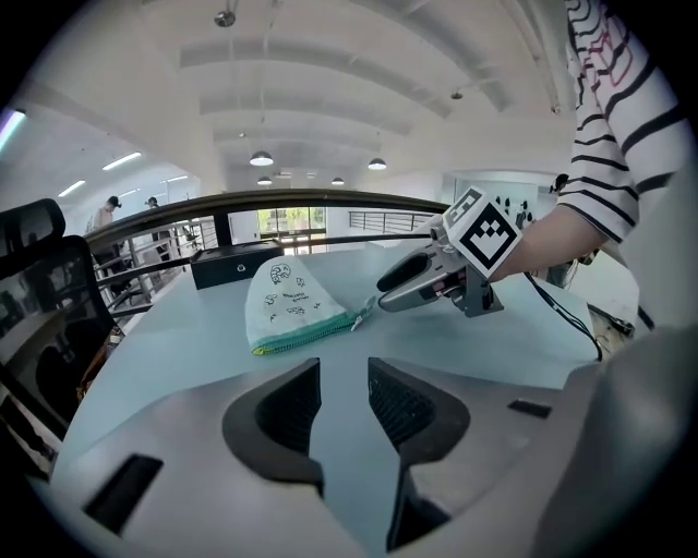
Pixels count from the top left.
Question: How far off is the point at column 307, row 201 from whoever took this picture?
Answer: It's roughly 65.5 centimeters from the lens.

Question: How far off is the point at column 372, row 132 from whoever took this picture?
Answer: It's roughly 389.9 centimeters from the lens.

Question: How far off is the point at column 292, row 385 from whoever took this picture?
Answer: It's roughly 7.9 centimeters from the lens.

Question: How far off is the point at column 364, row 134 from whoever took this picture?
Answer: It's roughly 399.5 centimeters from the lens.

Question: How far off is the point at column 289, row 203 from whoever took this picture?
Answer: It's roughly 62.7 centimeters from the lens.

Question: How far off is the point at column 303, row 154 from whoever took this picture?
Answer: It's roughly 444.9 centimeters from the lens.

